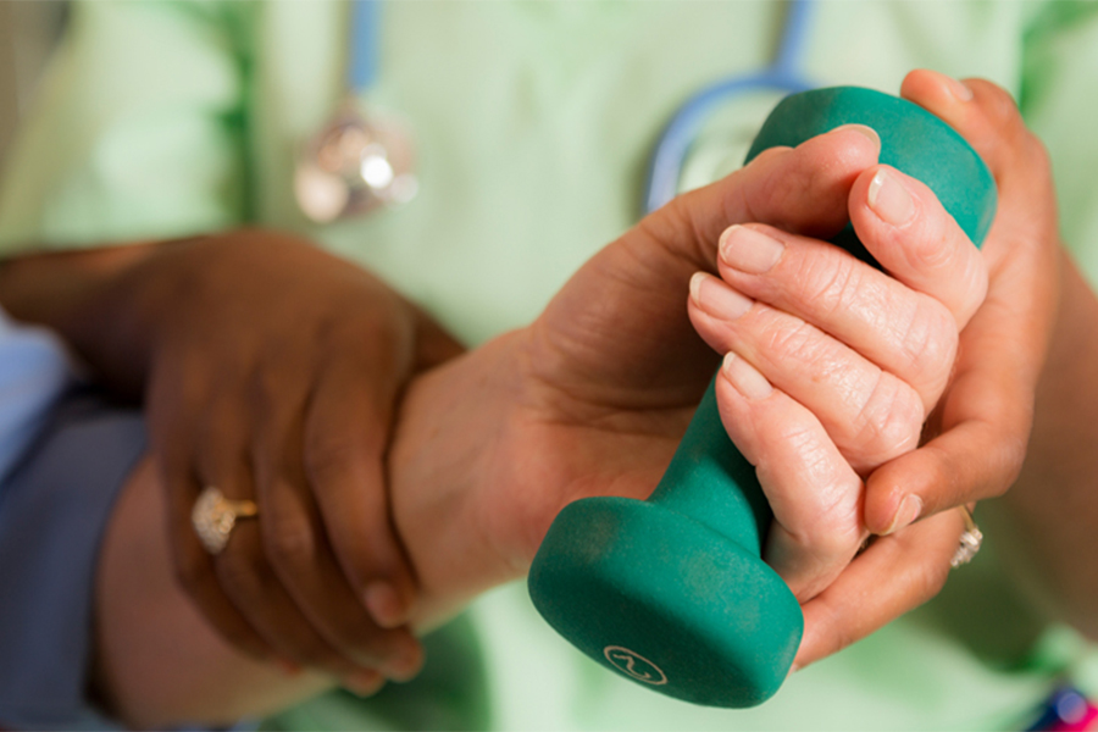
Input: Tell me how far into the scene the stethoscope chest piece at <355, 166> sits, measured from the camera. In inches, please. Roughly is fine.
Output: The stethoscope chest piece at <355, 166> sits about 15 in away.
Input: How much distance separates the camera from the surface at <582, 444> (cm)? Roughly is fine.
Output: Close to 27 cm.
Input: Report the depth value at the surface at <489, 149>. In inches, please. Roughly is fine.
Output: That's 15 in.
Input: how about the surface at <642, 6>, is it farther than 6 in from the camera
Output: Yes.
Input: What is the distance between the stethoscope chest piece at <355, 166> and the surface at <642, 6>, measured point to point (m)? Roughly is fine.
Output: Around 0.10 m, point to point.
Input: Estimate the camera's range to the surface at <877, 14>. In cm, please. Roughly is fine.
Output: I'd say 31 cm.
